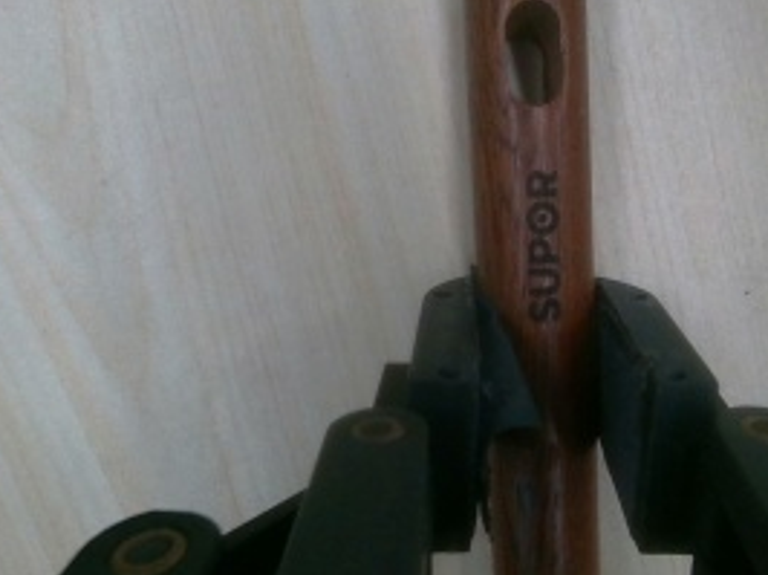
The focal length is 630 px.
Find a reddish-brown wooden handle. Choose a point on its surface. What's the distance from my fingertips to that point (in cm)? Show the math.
Where the fingertips would meet: at (524, 322), depth ≈ 11.2 cm
Reddish-brown wooden handle: at (529, 157), depth ≈ 8.2 cm
Ahead = object depth − fingertip depth = 8.2 − 11.2 = -3.0 cm
Right of the fingertips ≈ -0.2 cm
Down from the fingertips ≈ -2.3 cm
Total distance = √(ahead² + right² + down²) = √((-3.0)² + (-0.2)² + (-2.3)²) = 3.8 cm
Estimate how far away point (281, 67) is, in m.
0.107
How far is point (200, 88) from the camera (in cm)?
10.8
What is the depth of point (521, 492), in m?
0.089
